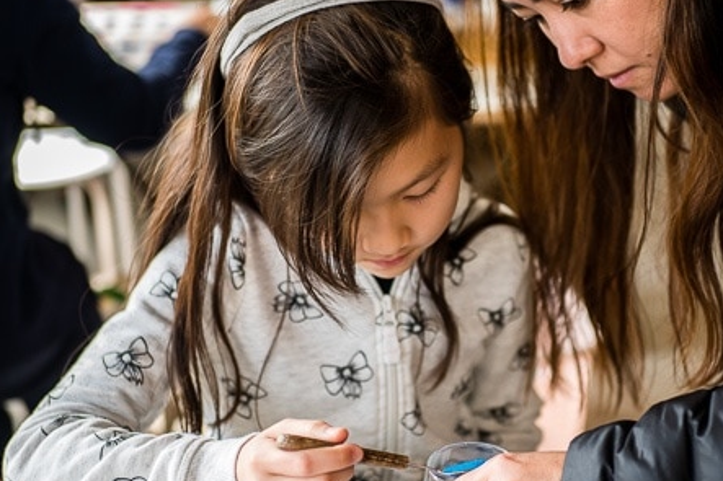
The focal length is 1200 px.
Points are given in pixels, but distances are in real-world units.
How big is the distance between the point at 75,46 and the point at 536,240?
0.81 m

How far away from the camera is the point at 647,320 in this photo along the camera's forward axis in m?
1.74

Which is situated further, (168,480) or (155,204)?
(155,204)

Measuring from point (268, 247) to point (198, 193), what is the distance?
0.40 ft

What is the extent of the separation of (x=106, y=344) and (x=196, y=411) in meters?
0.12

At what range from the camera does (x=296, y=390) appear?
1404mm

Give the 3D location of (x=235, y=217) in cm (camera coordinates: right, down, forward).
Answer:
(-14, -3, 137)

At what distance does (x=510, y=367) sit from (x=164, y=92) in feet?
2.78

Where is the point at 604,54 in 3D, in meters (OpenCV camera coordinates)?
(0.24, -0.19, 1.19)

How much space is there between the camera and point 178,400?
1337 millimetres

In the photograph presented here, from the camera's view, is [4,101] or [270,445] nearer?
[270,445]

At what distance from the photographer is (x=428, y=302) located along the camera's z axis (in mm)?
1413

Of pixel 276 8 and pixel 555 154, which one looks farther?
pixel 555 154

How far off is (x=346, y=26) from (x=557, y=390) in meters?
0.67

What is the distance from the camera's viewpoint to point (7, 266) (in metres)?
1.91

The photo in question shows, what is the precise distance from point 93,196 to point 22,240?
4.11 feet

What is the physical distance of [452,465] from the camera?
113 cm

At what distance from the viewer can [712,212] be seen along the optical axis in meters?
1.24

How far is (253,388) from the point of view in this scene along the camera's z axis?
1403 millimetres

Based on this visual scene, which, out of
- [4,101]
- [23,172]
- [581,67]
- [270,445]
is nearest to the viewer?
[270,445]

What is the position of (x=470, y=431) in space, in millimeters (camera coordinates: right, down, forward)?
(135, 235, 1476)

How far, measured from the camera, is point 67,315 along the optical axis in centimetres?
200

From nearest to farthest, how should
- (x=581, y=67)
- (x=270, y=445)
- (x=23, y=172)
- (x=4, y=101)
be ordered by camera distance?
1. (x=270, y=445)
2. (x=581, y=67)
3. (x=4, y=101)
4. (x=23, y=172)
